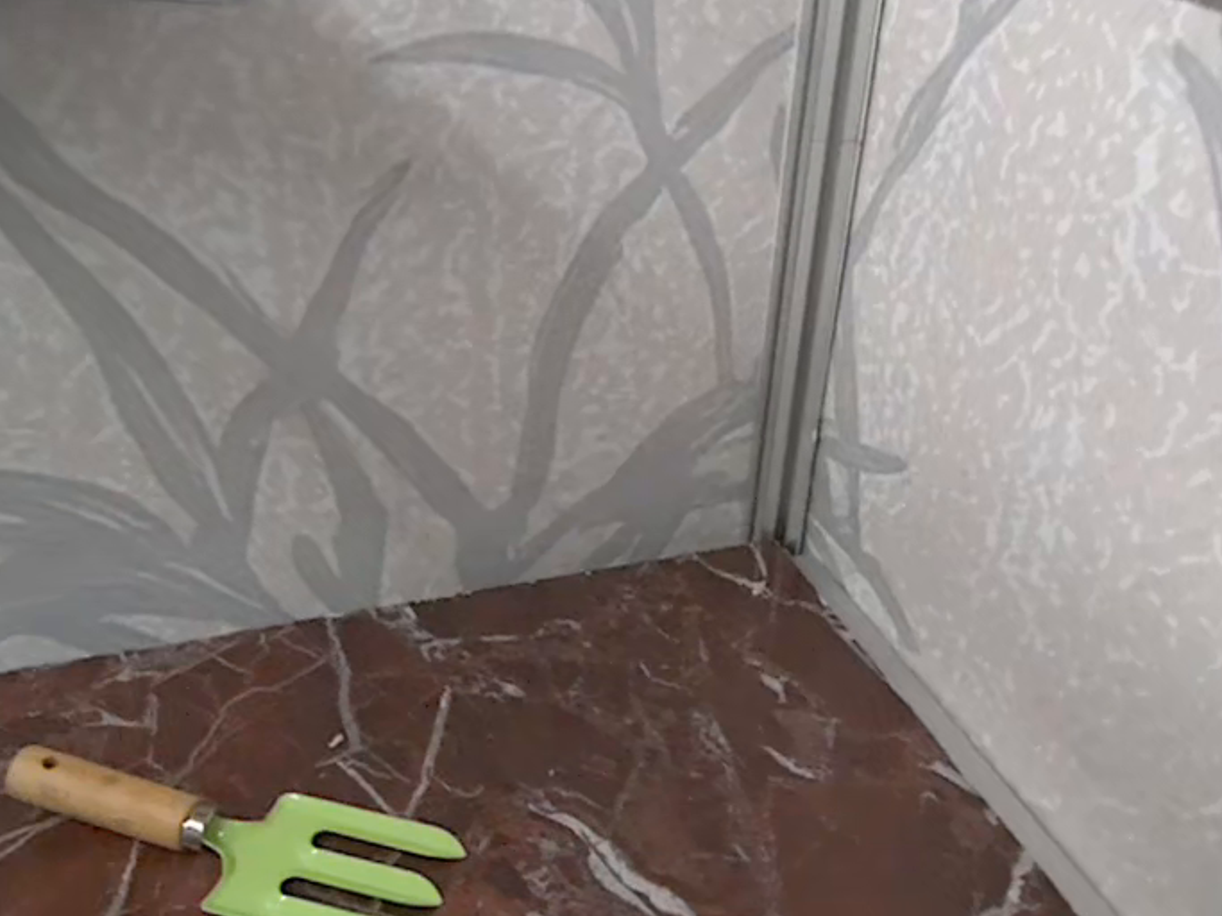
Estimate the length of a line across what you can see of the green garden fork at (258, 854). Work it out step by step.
Real size ≈ 18.9 cm
Endpoints: (7, 790), (440, 901)
Size in pixels = √((440 − 7)² + (901 − 790)²) = 447 px
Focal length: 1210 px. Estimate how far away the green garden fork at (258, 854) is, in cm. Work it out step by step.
Distance from the camera = focal length × real size ÷ size in pixels = 1210 × 18.9 ÷ 447 = 51.2 cm
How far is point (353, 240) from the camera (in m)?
0.619
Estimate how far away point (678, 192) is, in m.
0.683
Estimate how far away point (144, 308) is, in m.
0.591
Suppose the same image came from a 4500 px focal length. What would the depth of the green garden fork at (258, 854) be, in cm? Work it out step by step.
Distance from the camera = focal length × real size ÷ size in pixels = 4500 × 18.9 ÷ 447 = 190.3 cm
